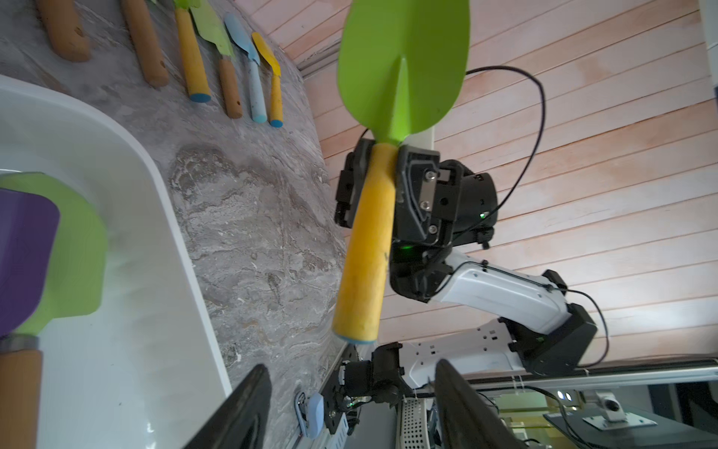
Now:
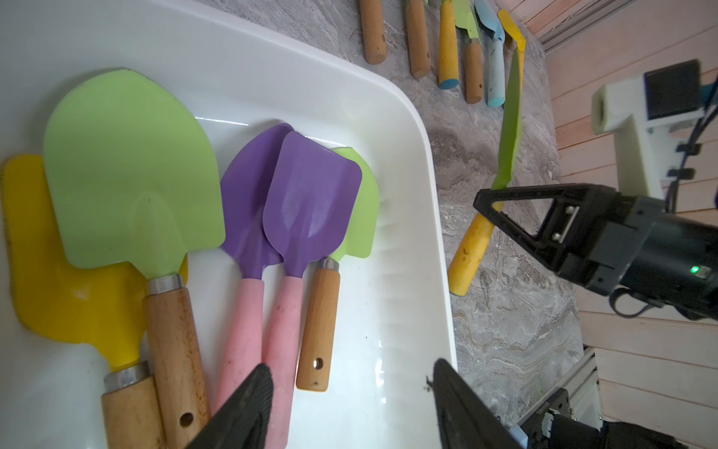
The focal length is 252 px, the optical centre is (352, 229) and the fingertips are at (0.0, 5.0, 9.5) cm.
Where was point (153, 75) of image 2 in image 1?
out of view
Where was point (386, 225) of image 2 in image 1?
[121, 264]
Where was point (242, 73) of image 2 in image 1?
out of view
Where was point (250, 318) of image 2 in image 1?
out of view
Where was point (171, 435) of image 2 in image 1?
out of view
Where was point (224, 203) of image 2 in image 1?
out of view
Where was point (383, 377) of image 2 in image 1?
[154, 437]
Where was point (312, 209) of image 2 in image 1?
out of view
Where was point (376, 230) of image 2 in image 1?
[107, 273]
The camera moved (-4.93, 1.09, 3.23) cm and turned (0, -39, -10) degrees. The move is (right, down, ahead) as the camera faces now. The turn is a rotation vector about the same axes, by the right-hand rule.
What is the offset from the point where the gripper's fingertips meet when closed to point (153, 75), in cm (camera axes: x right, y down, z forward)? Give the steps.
Same point in image 1: out of view, so can't triangulate
Depth ≈ 14.0 cm
Right of the camera ≈ -11.1 cm
Down from the camera ≈ -8.1 cm
From the fingertips = (right, down, depth) − fingertips = (-11.1, -8.1, 14.0) − (0.0, 5.0, 9.5) = (-11.1, -13.1, 4.5) cm
Is that point where the fingertips would close? no
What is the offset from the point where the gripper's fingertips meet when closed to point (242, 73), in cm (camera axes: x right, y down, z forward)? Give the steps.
Same point in image 1: out of view, so can't triangulate
Depth ≈ 15.1 cm
Right of the camera ≈ -6.6 cm
Down from the camera ≈ -8.8 cm
From the fingertips = (right, down, depth) − fingertips = (-6.6, -8.8, 15.1) − (0.0, 5.0, 9.5) = (-6.6, -13.8, 5.6) cm
Is that point where the fingertips would close? no
